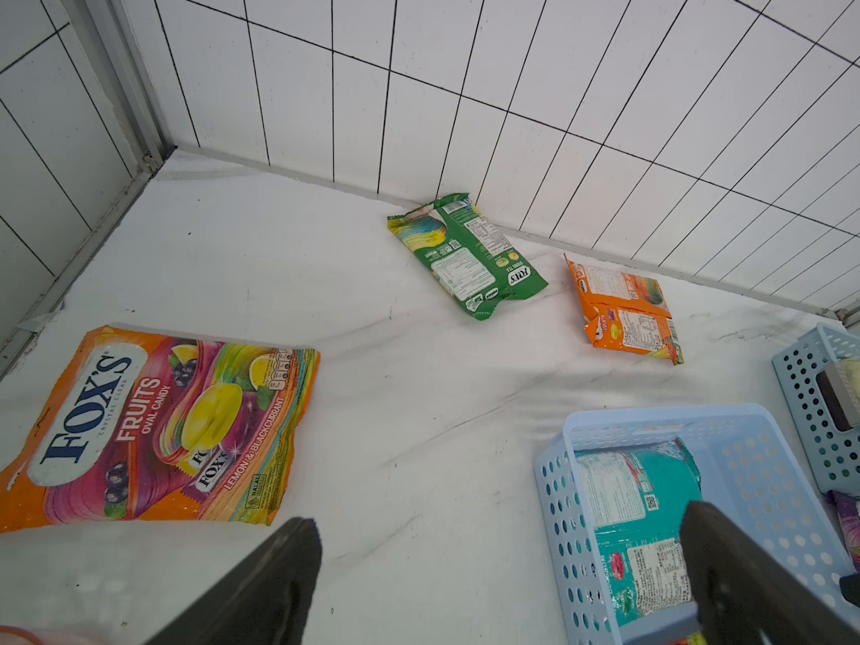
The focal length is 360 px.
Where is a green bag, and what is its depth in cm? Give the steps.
Position in the image: (452, 238)
Edges: (423, 206), (506, 298)
Apparent size = √((506 - 423)² + (298 - 206)²) = 124 px
Physical size ≈ 15.8 cm
Distance from the camera = focal length × physical size / apparent size = 360 × 15.8 / 124 = 45.9 cm
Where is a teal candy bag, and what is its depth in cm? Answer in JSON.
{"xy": [642, 482], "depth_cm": 33.5}
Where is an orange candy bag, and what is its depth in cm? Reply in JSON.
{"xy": [628, 316], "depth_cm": 47.4}
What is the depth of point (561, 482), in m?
0.304
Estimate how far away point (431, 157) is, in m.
0.455
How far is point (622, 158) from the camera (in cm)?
45.5
